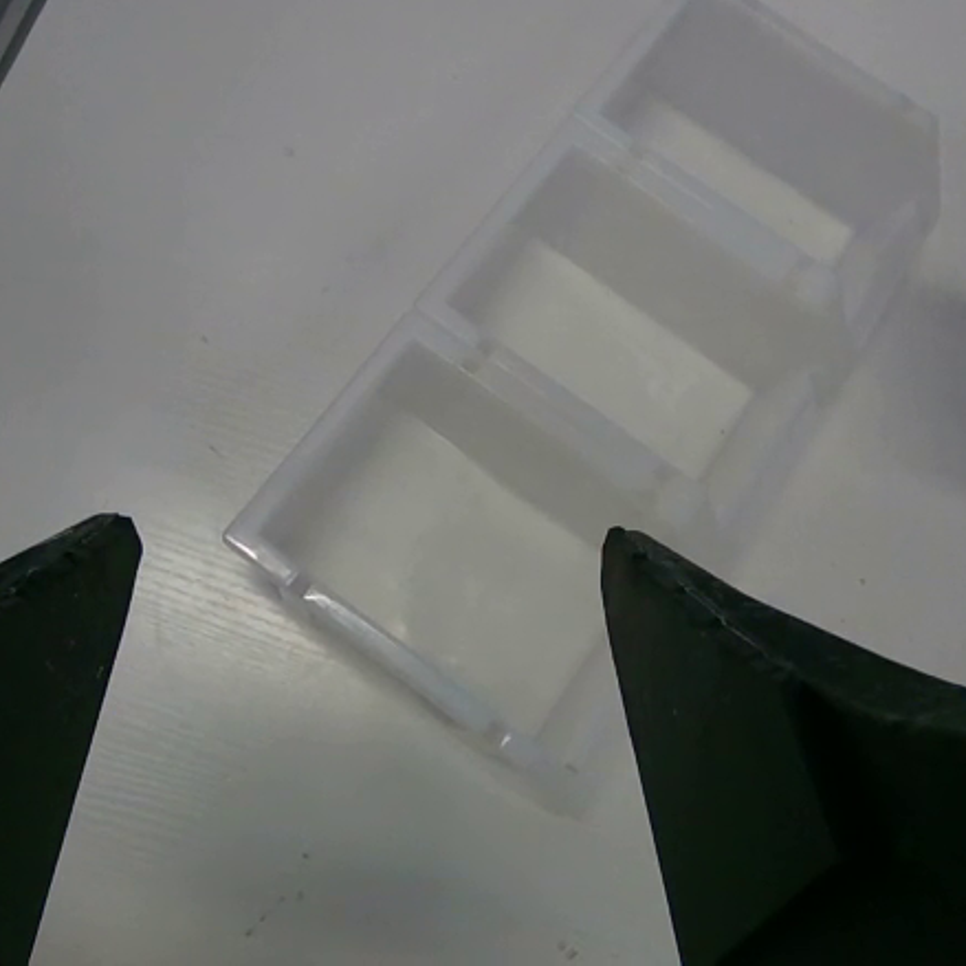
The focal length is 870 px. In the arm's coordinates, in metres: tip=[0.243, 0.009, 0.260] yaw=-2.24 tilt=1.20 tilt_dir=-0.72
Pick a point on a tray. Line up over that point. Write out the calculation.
Tray: at (465, 328)
Going straight down, the gripper lands at: (320, 654)
Offset right in the image ≈ 0.053 m
Offset up in the image ≈ 0.123 m
Image right, in the arm's axes = (cos(yaw), sin(yaw)) = (cos(-2.24), sin(-2.24)) = (-0.620, -0.784)
Image up, in the arm's axes = (-sin(yaw), cos(yaw)) = (0.784, -0.620)
Move = offset right × image right + offset up × image up = 0.053 × (-0.620, -0.784) + 0.123 × (0.784, -0.620) = (0.064, -0.118) m
Goal = tip + move = (0.243, 0.009) + (0.064, -0.118) = (0.307, -0.109) m
Distance to move = √(0.064² + (-0.118)²) = 0.134 m
Already lined up (within 0.02 m)? 0.134 ≥ 0.02, so no
